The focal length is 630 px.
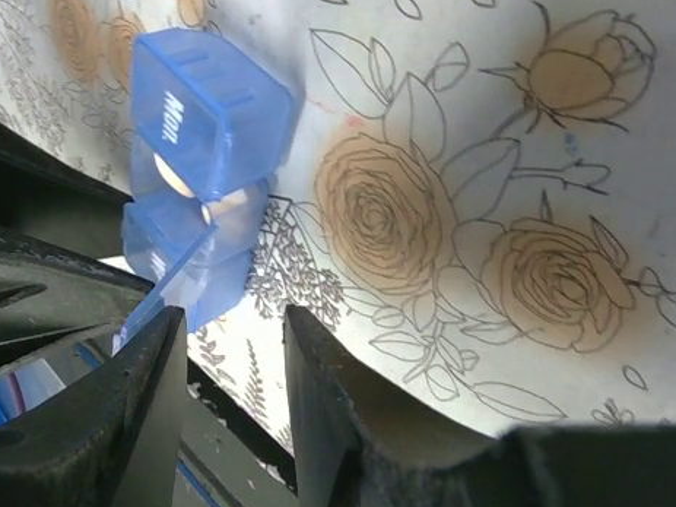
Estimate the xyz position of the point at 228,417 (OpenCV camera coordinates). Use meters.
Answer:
(-0.044, 0.064, 0.247)

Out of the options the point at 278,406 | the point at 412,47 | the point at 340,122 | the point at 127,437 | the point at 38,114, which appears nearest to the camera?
the point at 127,437

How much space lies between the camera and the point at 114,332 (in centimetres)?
19.3

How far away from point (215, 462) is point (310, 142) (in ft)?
0.567

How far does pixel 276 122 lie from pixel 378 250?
0.039 m

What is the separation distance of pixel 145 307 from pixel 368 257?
0.056m

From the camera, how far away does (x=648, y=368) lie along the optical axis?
0.386 feet

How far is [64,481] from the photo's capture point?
4.8cm

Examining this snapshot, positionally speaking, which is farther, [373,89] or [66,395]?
[373,89]

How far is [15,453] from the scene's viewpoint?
3.7cm

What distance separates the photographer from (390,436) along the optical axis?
75 millimetres

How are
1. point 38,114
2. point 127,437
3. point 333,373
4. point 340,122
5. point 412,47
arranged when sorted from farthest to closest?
1. point 38,114
2. point 340,122
3. point 412,47
4. point 333,373
5. point 127,437

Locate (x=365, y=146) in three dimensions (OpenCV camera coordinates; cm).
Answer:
(0.6, -2.4, 14.3)

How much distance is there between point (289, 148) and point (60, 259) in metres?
0.075

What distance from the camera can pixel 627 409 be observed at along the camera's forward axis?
12.4cm

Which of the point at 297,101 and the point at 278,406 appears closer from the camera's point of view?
the point at 297,101

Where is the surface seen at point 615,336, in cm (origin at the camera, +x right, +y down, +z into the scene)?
(4.8, 1.5, 12.0)

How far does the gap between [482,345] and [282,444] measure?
0.106 meters

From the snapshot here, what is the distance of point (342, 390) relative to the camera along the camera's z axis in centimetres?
9.2

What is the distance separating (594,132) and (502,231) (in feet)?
0.087

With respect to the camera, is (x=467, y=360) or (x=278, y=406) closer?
(x=467, y=360)

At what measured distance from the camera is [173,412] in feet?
0.379

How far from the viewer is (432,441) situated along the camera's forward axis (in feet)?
0.238
